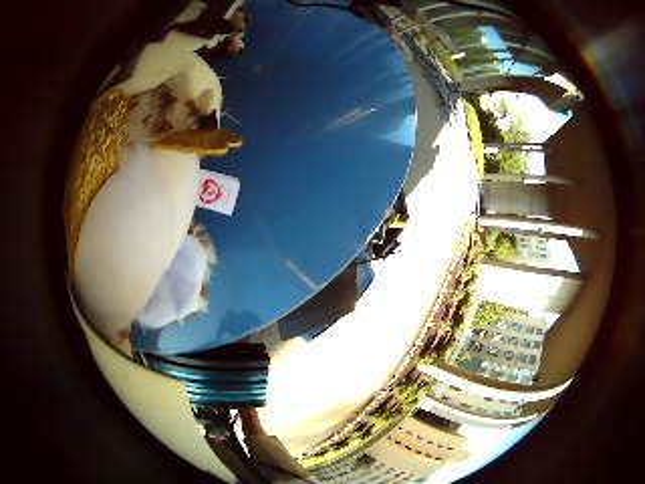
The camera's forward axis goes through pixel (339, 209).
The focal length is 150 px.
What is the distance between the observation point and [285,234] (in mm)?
158

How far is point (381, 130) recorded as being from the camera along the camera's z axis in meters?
0.241

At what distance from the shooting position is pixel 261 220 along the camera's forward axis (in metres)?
0.141

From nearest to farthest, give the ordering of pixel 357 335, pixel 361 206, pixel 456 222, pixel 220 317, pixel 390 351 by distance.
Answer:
pixel 220 317
pixel 361 206
pixel 357 335
pixel 390 351
pixel 456 222

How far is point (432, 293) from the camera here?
298.6cm

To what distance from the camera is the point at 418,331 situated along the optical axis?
2.838m

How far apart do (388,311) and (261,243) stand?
2.084 meters

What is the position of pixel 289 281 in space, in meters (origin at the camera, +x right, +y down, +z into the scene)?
(-0.056, 0.068, 0.165)

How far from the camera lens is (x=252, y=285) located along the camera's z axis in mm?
139

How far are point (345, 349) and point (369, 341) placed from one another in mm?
443

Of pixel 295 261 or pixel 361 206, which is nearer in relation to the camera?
pixel 295 261

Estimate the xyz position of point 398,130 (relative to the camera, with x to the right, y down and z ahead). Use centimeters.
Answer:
(12.6, -19.4, 27.4)

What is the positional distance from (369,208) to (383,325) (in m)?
2.115

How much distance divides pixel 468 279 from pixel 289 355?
20.034 feet

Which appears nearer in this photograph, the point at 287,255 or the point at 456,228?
the point at 287,255

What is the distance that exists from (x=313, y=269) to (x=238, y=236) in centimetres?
9.5

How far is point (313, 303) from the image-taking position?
49.5cm

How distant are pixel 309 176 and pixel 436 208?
3.063m

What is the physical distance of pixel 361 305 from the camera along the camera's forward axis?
4.554ft

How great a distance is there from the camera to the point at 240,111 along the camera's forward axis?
11.2 centimetres

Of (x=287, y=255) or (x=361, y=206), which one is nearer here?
(x=287, y=255)

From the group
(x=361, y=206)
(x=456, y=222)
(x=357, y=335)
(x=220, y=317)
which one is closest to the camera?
(x=220, y=317)

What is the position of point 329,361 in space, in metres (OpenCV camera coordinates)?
(-0.085, 1.388, 1.171)
